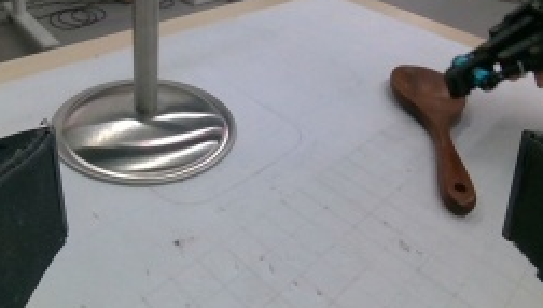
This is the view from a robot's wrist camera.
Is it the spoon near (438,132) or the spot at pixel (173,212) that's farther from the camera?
spoon near (438,132)

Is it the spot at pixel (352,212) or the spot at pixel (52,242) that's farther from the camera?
spot at pixel (352,212)

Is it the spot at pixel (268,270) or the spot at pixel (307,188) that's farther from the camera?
spot at pixel (307,188)

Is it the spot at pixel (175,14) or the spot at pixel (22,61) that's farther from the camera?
spot at pixel (175,14)

